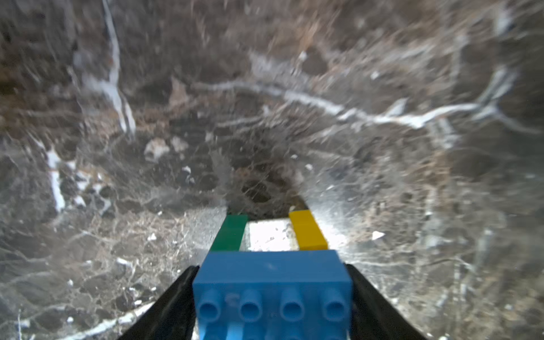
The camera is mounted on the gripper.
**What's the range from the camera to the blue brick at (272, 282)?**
7.4cm

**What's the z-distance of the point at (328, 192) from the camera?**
13.2cm

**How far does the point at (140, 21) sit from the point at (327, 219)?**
16.5cm

